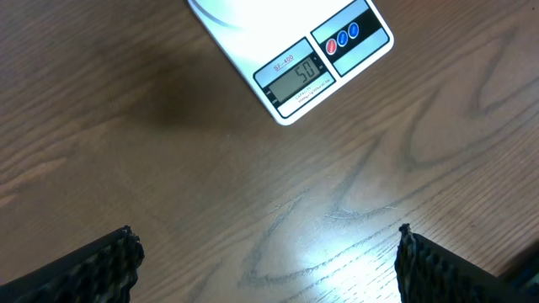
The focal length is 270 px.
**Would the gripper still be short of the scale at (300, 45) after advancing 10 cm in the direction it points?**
Yes.

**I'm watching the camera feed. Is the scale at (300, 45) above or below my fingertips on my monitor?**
Above.

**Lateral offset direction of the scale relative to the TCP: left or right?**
Right.

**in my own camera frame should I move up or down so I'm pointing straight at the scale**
Up.

